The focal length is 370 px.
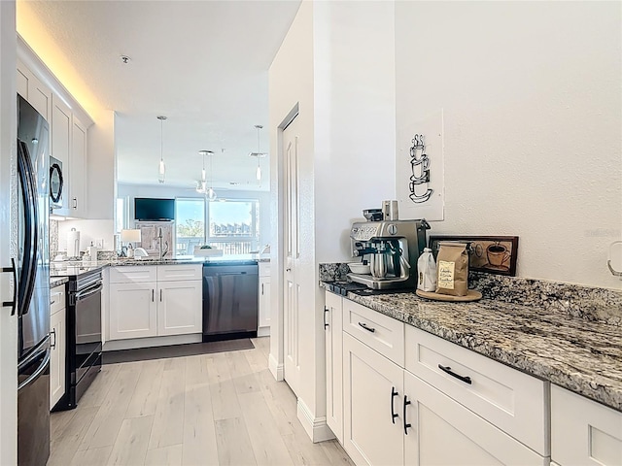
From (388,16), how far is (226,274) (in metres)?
2.94

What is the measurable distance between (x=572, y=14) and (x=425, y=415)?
4.79 ft

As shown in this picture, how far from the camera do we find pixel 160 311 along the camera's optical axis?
12.9 feet

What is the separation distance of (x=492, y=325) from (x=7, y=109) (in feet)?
5.65

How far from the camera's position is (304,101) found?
224cm

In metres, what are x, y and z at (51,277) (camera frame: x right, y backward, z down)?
(-1.73, -2.49, 0.30)

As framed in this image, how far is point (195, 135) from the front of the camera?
5223 mm

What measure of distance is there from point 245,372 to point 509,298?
234 centimetres

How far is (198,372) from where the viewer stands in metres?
3.18

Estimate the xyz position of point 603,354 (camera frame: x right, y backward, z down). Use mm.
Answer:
(656, -836, 274)

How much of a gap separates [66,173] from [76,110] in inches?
28.3

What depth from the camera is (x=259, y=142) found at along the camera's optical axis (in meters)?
5.67

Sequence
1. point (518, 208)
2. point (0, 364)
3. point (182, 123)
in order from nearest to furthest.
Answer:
point (0, 364) < point (518, 208) < point (182, 123)

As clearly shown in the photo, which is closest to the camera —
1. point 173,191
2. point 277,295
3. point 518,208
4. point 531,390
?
point 531,390

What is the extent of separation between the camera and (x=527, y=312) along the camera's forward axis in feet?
4.33

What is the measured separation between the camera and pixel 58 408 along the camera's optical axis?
98.4 inches

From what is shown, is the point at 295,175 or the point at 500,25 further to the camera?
the point at 295,175

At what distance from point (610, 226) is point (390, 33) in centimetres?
169

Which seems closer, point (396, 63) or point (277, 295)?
point (396, 63)

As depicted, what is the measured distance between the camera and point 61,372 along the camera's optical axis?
2.48 metres

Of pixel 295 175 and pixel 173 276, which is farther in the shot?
pixel 173 276

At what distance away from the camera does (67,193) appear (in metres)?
3.59

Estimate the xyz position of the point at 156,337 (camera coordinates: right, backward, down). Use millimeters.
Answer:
(-1643, -3971, 1114)
